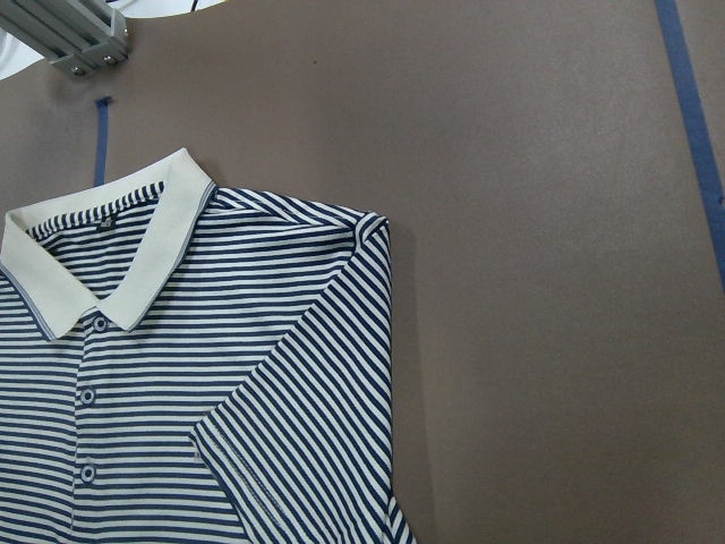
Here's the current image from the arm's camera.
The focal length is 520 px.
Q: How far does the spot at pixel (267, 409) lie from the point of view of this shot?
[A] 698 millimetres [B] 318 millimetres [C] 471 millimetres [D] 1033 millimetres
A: B
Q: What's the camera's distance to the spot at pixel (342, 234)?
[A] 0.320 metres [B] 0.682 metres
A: A
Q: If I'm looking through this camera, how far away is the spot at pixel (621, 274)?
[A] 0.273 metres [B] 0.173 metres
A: A
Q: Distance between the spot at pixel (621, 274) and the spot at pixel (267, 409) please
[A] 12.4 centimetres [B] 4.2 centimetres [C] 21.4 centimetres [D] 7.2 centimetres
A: C
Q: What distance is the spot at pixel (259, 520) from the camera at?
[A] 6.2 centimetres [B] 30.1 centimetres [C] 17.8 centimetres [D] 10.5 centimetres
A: B
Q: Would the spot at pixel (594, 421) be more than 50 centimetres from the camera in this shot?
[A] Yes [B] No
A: B
